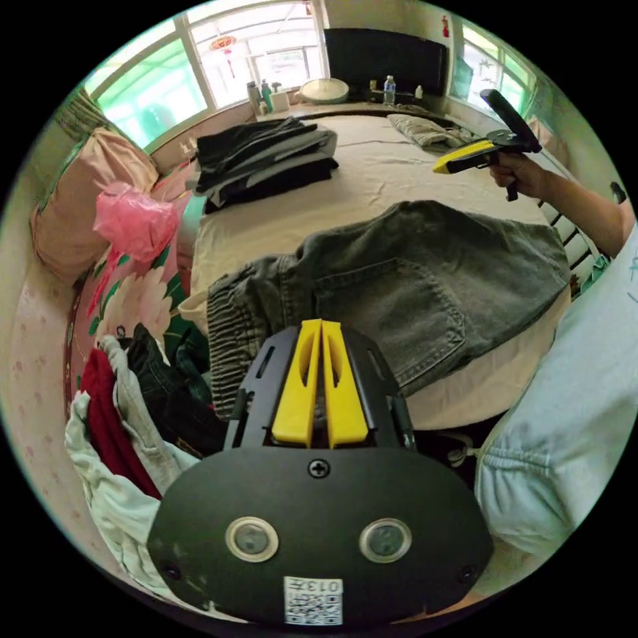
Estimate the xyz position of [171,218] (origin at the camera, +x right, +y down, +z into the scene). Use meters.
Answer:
(-0.670, -0.466, 0.582)

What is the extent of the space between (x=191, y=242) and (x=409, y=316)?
0.568 meters

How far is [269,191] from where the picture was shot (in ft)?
1.401

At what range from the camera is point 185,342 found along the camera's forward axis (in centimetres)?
39.0

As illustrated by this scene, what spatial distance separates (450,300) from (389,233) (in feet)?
0.482

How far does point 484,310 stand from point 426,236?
16.6 centimetres

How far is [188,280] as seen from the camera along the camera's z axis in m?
0.378

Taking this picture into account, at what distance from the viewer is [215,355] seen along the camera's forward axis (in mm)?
232

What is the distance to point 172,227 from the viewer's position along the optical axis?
600 mm

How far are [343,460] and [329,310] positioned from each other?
0.229 m

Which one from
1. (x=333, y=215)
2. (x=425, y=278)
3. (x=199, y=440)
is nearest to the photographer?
(x=199, y=440)

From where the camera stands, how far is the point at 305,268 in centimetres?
24.1

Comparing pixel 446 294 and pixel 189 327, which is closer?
pixel 446 294

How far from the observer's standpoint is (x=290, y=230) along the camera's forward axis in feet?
1.254

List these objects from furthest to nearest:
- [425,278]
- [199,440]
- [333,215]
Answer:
[333,215]
[425,278]
[199,440]

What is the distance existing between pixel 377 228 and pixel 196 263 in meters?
0.417

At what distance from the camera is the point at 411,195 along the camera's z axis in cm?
39.7

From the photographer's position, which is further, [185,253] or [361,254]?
[185,253]

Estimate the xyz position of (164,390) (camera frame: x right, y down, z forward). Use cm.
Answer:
(-24.8, 10.3, 21.9)

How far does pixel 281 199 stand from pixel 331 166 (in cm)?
19.9

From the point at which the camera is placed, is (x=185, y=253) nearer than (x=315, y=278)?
No

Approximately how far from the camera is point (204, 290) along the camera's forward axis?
0.349m

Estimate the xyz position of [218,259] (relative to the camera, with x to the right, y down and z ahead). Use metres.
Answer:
(-0.241, -0.151, 0.381)
